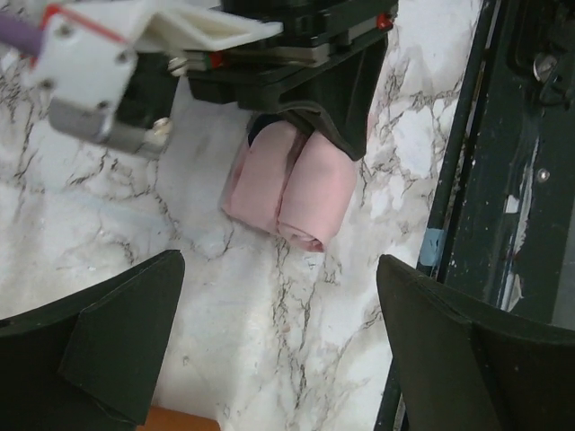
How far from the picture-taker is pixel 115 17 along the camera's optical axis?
3.78 inches

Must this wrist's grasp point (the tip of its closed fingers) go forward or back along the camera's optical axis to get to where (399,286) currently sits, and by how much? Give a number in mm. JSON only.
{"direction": "back", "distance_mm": 34}

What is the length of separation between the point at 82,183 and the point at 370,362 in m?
0.231

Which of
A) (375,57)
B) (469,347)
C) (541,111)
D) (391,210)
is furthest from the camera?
(541,111)

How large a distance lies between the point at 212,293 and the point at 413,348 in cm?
15.4

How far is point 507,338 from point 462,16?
32.7cm

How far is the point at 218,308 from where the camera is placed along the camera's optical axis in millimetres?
229

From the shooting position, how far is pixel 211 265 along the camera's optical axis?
0.751 ft

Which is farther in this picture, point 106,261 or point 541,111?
point 541,111

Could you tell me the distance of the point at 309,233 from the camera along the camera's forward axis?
0.692ft

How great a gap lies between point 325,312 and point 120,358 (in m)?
0.174

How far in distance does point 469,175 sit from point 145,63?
0.911 ft

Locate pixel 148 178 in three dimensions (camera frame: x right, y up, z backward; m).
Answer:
(-0.088, 0.026, -0.219)

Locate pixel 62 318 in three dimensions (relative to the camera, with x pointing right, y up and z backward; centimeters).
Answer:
(-5.1, -2.2, -7.7)

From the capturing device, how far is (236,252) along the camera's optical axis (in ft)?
0.769

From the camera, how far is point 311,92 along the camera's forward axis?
0.162 m

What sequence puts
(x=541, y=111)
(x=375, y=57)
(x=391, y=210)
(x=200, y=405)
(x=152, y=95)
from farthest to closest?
(x=541, y=111)
(x=391, y=210)
(x=200, y=405)
(x=375, y=57)
(x=152, y=95)

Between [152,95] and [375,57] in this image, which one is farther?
[375,57]

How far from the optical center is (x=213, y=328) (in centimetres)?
22.8

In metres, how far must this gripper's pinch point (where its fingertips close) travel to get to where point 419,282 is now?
0.063

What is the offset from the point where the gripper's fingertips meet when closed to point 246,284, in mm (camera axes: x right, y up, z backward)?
(-23, -24, -86)

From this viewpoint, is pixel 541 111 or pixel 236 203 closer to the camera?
pixel 236 203

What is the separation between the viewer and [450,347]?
0.255ft

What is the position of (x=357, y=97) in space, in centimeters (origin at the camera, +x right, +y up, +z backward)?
(4.1, 7.4, -21.1)

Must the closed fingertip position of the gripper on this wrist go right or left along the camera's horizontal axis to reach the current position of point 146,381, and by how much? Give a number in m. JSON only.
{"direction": "left", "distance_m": 0.041}

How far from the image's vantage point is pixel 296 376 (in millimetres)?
244

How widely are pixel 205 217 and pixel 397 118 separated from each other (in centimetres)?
16.7
